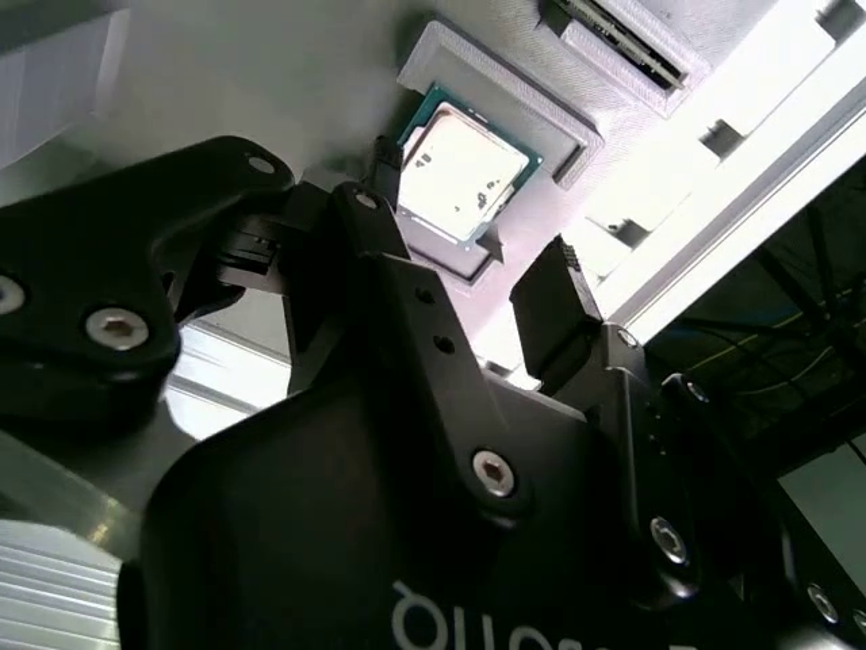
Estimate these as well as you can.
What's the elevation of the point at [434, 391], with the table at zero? 10.9 cm.
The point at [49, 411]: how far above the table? 11.9 cm.
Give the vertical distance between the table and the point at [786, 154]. 0.0 cm.
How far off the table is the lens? 15.9 cm.
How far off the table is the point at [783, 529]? 11.5 cm.
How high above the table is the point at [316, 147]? 0.0 cm.
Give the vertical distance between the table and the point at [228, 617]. 14.0 cm.
